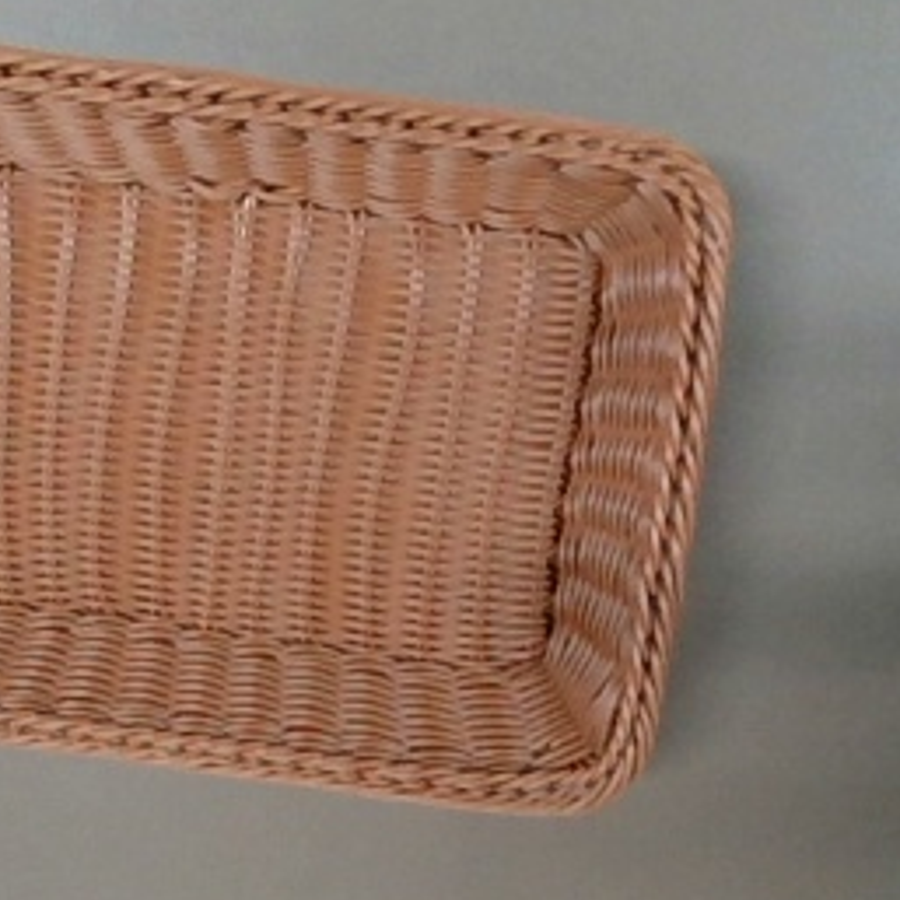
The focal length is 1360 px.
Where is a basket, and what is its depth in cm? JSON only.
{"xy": [204, 421], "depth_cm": 53.4}
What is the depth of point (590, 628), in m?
0.522
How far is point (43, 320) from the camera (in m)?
0.528
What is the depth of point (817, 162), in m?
0.513
